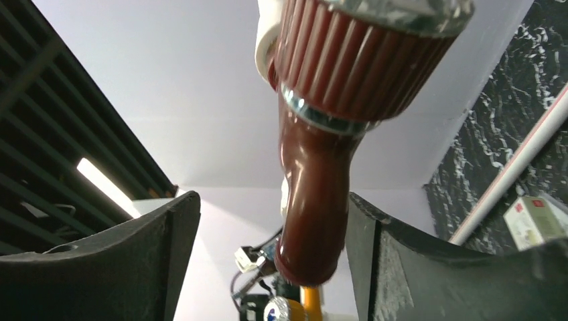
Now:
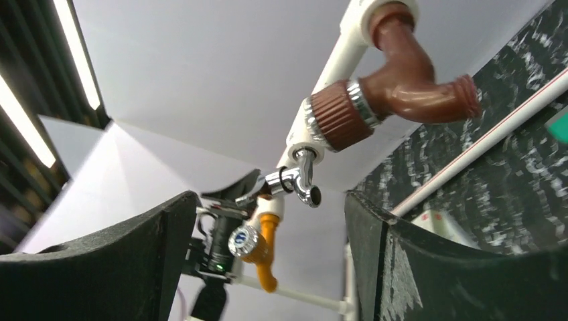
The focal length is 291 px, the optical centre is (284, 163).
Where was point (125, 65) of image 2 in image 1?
[169, 141]
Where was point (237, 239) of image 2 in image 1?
[269, 317]
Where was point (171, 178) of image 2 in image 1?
[241, 227]
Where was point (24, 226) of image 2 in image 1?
hidden
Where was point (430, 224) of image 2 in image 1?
[527, 214]
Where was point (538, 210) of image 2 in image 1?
out of view
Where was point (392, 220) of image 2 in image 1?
on the gripper
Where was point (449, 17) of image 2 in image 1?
out of view
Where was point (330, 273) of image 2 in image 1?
hidden
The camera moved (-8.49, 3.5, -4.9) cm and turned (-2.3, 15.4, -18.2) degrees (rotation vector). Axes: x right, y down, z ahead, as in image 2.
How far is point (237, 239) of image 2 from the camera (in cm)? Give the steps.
In image 1: (269, 317)
Lens distortion: small
With the camera's turn undone = (269, 317) rotated by (2.3, -15.4, 18.2) degrees = (140, 288)
Parallax in x = 140 - 237 = -97 px
Pixels from centre = 140 - 284 = -144 px
Depth = (focal length · move right - pixels from centre · move ahead) / parallax = (291 · (-8.49) - (-144) · (-4.9)) / (-97) = (-2470.59 - 705.6) / (-97) = -3176.19 / (-97) = 32.7 cm
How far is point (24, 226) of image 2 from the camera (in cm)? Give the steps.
In image 1: hidden, so can't triangulate
Estimated depth ≈ 236.3 cm
